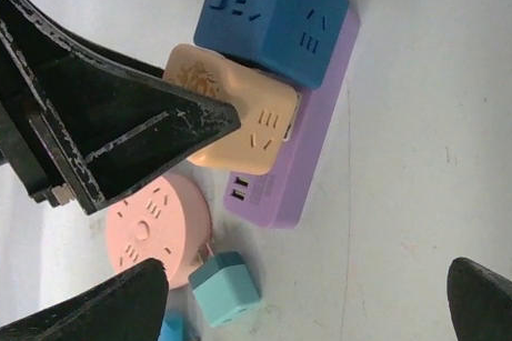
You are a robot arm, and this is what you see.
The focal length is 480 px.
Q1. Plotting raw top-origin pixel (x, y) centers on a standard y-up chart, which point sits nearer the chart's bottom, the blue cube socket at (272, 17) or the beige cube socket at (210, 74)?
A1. the blue cube socket

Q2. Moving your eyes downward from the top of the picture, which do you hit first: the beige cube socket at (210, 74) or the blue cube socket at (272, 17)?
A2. the blue cube socket

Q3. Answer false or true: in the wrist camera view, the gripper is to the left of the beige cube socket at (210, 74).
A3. false

